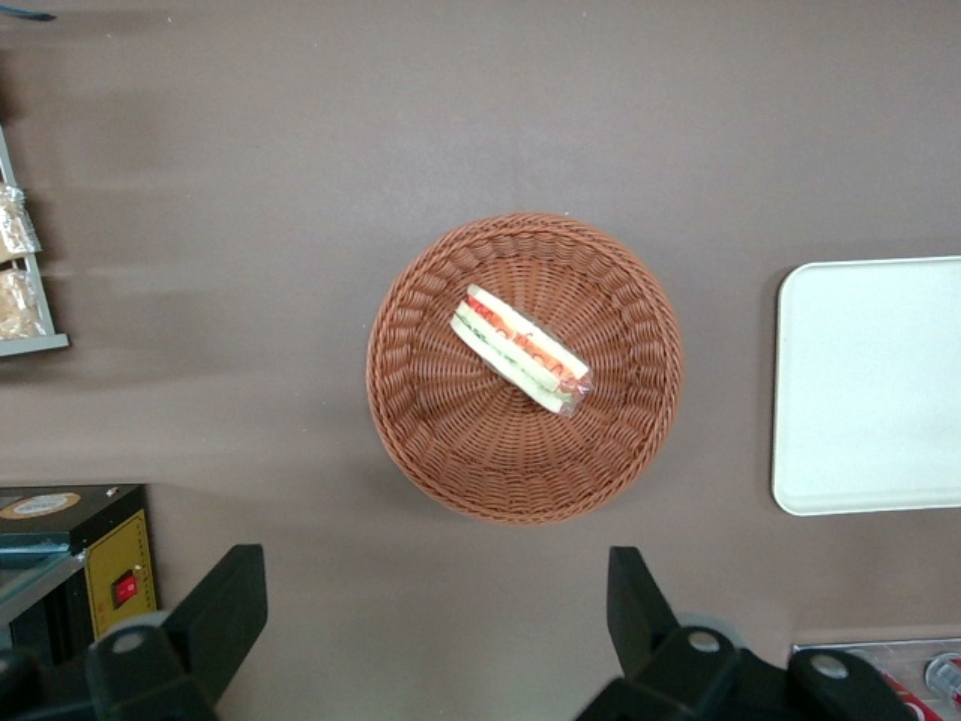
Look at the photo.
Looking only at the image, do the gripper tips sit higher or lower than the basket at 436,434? Lower.
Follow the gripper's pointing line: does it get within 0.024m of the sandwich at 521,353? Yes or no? No.
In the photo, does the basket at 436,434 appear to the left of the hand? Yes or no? Yes.
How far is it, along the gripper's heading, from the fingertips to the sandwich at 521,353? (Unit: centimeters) Roughly 33.6cm.
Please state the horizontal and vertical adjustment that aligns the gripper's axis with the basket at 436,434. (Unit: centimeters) 3.5cm left, then 8.6cm down.
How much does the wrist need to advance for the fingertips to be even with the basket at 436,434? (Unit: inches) Roughly 16.5in.
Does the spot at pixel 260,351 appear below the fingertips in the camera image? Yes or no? No.
